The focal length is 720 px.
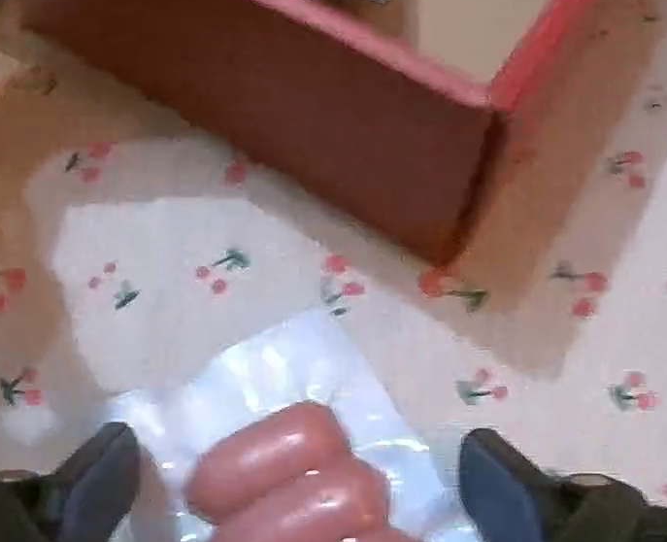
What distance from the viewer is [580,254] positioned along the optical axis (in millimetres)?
196

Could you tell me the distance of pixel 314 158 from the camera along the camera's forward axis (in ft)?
0.605

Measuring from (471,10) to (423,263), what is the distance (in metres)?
0.094

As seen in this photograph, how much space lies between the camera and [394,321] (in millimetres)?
188

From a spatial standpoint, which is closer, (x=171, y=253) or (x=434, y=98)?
(x=434, y=98)

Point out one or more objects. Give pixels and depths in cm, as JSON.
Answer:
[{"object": "box", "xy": [290, 55], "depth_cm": 15.1}]

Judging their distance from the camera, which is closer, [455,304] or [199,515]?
[199,515]

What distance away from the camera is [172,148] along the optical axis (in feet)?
0.683

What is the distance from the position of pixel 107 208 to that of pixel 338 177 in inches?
2.69

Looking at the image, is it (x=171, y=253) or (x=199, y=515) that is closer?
(x=199, y=515)

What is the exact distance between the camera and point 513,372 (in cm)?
18.3

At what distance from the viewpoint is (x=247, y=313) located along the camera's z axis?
18.8cm

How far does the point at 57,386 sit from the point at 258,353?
55 millimetres

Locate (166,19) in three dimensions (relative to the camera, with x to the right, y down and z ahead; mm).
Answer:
(-41, -62, 168)

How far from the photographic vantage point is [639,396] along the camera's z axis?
0.180 metres

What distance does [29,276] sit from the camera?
0.192m

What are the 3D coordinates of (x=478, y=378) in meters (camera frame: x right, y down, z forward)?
(0.037, 0.027, 0.182)

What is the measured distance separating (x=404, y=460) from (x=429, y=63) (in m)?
0.093
